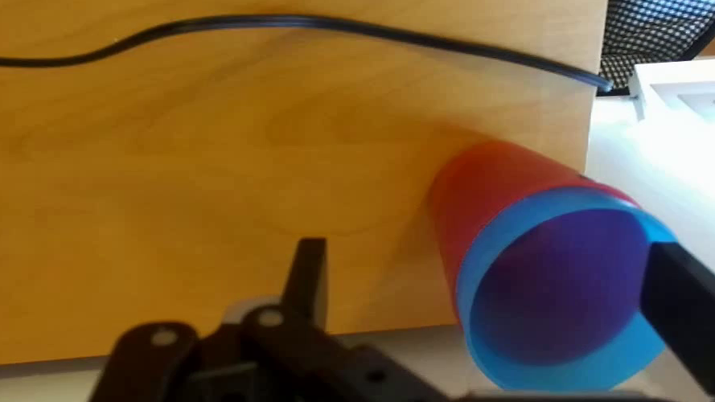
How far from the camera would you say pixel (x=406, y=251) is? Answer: 12.2 inches.
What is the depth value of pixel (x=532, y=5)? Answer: 10.3 inches.
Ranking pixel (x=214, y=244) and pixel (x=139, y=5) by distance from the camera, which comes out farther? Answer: Pixel (x=214, y=244).
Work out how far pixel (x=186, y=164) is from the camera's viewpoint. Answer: 10.9 inches.
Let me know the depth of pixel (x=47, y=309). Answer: 11.9 inches.
